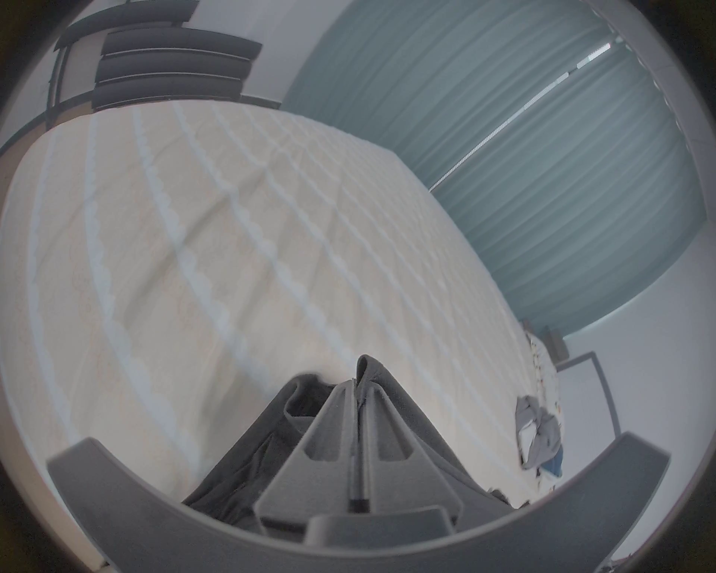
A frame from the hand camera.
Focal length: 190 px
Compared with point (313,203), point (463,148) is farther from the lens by 0.715 meters.
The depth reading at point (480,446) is 0.248 meters.
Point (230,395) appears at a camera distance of 0.114 meters.
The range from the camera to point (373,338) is 0.226 meters.
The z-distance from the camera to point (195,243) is 0.144 meters.
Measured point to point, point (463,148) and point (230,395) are 1.531 meters apart.
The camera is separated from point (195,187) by 0.164 meters.
